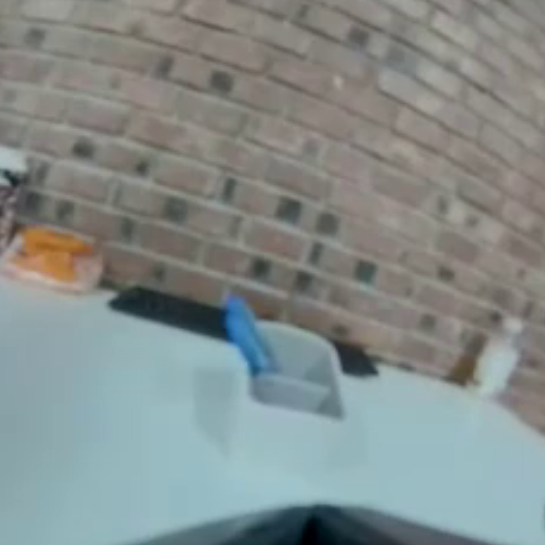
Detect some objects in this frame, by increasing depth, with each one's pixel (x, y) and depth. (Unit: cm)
- black keyboard: [163, 308]; 53.6 cm
- white bottle: [498, 358]; 69.6 cm

